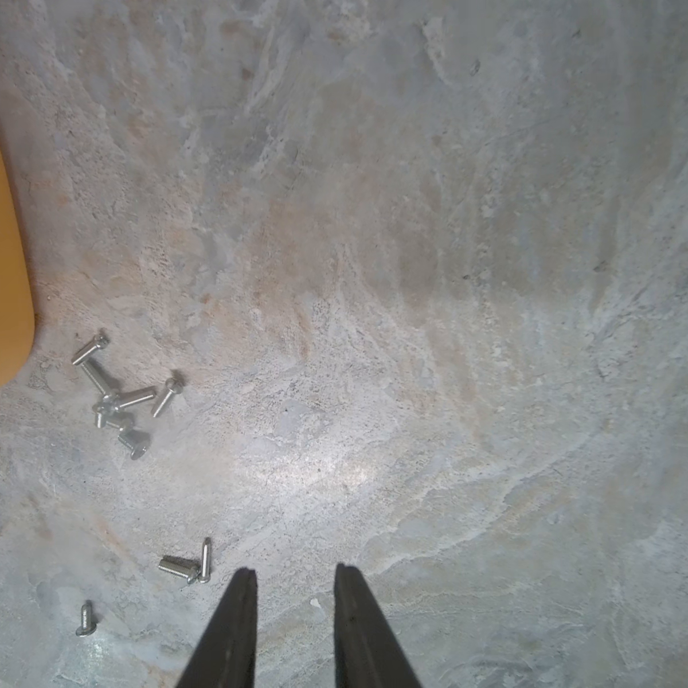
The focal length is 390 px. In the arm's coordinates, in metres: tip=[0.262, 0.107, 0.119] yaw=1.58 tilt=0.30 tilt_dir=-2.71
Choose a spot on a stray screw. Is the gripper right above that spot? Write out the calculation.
Stray screw: at (172, 388)
Going straight down, the gripper lands at: (325, 424)
Gap right in the picture ≈ -0.079 m
Gap up in the picture ≈ 0.018 m
Picture right, in the arm's axes = (cos(yaw), sin(yaw)) = (cos(1.58), sin(1.58)) = (-0.009, 1.000)
Picture up, in the arm's axes = (-sin(yaw), cos(yaw)) = (-1.000, -0.009)
Move = gap right × picture right + gap up × picture up = -0.079 × (-0.009, 1.000) + 0.018 × (-1.000, -0.009) = (-0.017, -0.079) m
Goal = tip + move = (0.262, 0.107) + (-0.017, -0.079) = (0.245, 0.028) m
Distance to move = √((-0.017)² + (-0.079)²) = 0.081 m
Lined up (within 0.02 m)? 0.081 ≥ 0.02, so no
